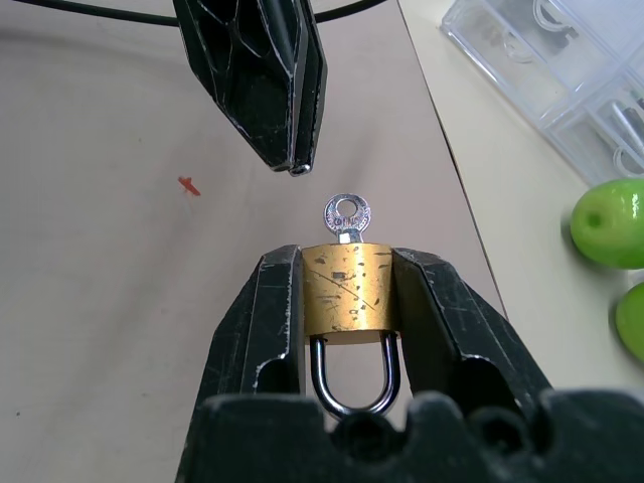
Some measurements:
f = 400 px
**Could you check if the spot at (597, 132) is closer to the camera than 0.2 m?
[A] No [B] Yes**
[A]

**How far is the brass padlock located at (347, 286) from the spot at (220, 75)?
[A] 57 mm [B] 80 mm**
[A]

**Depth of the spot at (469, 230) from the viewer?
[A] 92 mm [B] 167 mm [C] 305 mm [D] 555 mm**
[C]

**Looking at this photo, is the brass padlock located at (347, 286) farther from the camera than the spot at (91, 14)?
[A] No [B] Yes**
[A]

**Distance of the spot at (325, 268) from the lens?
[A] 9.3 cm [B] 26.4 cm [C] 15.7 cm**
[A]

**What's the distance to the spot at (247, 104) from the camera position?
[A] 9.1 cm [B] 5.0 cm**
[A]

